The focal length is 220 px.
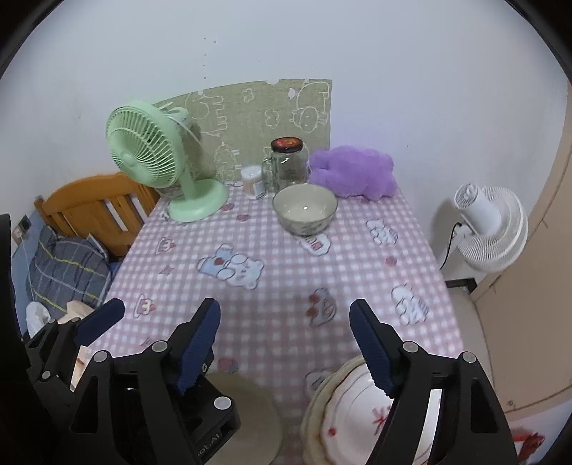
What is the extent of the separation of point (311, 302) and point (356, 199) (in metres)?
0.306

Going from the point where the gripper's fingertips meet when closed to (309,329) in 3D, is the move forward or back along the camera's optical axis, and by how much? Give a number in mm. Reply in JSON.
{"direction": "forward", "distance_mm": 192}

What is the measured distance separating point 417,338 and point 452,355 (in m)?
0.081

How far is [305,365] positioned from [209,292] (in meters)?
0.209

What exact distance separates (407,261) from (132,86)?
0.815 m

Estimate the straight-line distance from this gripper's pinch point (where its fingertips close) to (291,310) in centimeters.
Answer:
22.8

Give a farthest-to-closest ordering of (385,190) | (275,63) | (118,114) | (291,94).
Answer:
(385,190) > (291,94) > (275,63) > (118,114)

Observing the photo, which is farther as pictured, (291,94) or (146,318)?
(291,94)

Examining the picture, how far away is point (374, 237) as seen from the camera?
439mm

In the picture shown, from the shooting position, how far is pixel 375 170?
482mm

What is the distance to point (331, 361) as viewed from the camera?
284 millimetres

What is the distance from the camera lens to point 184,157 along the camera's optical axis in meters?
0.379

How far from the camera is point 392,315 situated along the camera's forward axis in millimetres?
322

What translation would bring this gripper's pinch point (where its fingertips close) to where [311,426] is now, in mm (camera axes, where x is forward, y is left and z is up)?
(61, -31, -175)

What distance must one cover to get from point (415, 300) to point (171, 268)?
481 millimetres

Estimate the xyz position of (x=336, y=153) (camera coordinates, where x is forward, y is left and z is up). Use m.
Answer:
(0.509, -0.131, 0.231)

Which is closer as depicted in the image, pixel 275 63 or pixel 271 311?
pixel 271 311

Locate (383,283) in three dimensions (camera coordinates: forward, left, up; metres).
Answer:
(0.366, -0.179, -0.068)

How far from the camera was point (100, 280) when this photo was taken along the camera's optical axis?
701 mm

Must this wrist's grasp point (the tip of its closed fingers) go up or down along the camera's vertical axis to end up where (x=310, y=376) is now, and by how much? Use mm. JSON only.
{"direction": "down", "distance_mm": 150}

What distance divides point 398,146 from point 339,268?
40.3 cm

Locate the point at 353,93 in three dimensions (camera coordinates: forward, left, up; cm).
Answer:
(42.2, -16.9, 36.8)

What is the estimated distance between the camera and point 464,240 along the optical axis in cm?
52.9

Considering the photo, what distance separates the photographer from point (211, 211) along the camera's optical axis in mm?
522

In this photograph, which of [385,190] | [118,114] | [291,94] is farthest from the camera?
[385,190]

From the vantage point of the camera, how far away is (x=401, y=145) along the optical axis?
50.8cm

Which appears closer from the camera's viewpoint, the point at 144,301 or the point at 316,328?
the point at 316,328
